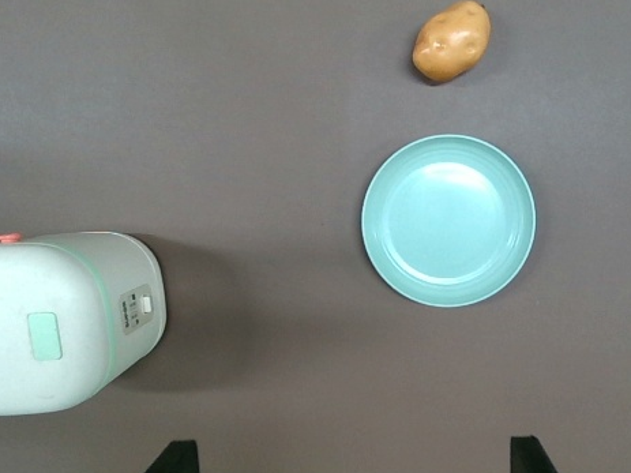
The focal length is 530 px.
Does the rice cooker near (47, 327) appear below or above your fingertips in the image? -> The rice cooker near (47, 327) appears above the fingertips in the image.
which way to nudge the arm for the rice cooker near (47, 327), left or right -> Easy: left.
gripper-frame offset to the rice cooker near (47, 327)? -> Move 305mm left, 56mm down and 310mm forward.
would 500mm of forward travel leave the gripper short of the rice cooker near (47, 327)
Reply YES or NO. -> NO
